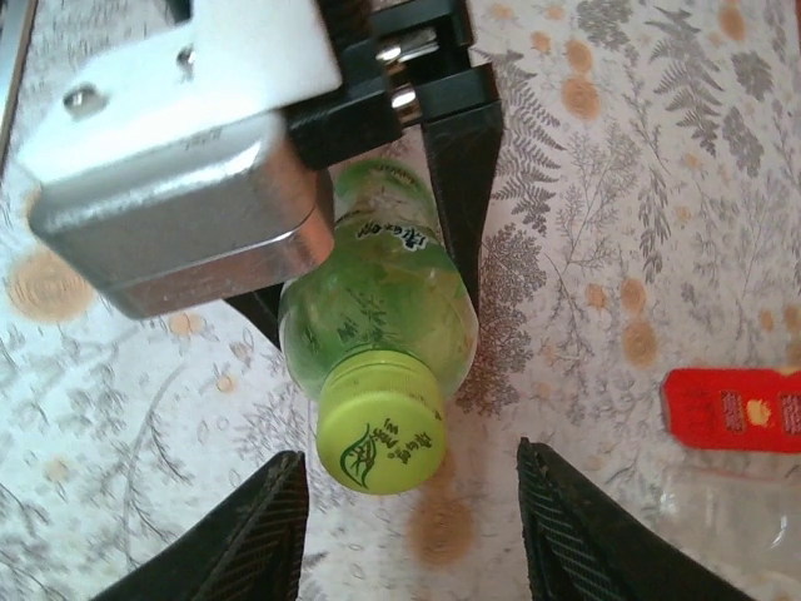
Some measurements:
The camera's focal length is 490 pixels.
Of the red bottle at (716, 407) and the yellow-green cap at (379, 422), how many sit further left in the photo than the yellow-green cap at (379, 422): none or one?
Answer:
none
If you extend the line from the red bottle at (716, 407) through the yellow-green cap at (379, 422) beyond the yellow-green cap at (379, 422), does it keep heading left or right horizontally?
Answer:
left
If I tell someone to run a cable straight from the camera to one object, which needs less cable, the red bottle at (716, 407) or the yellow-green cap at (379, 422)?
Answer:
the yellow-green cap
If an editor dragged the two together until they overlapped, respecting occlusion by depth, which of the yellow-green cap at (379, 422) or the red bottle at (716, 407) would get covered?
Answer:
the red bottle
